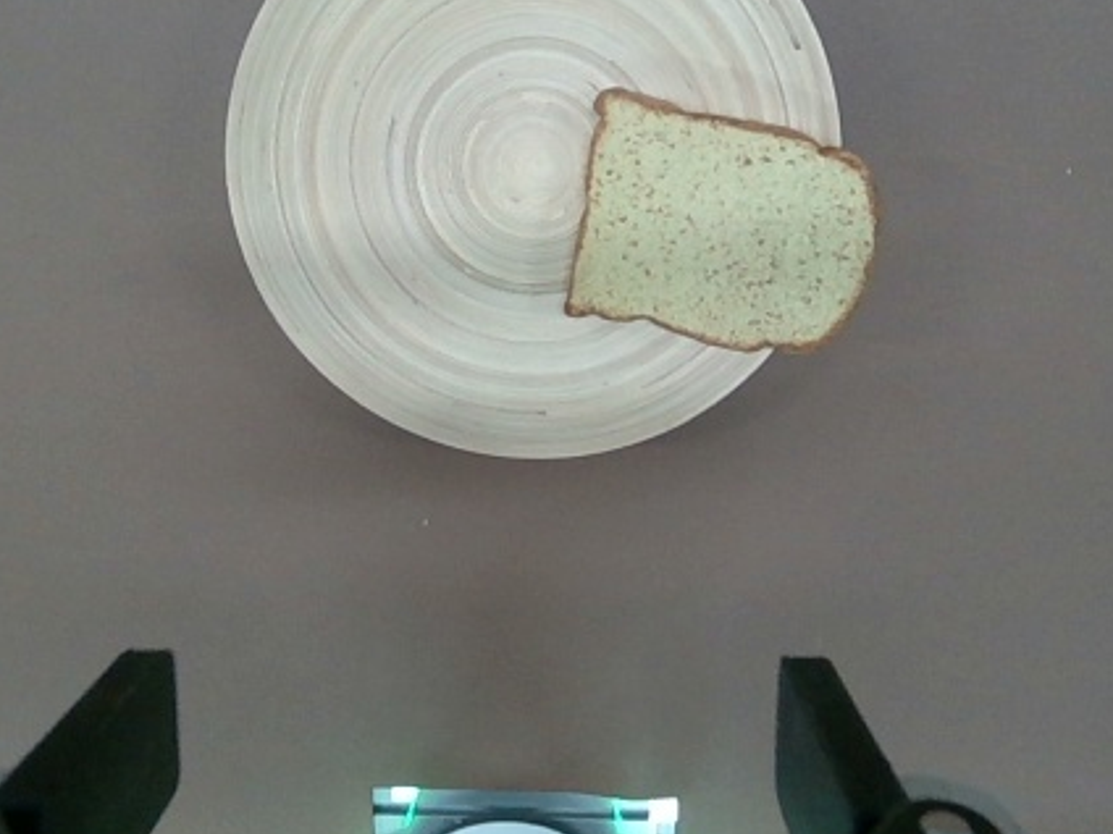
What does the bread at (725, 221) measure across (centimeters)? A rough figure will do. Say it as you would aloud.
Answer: Fourteen centimetres.
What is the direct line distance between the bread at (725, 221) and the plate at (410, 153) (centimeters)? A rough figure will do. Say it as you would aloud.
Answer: Sixteen centimetres.
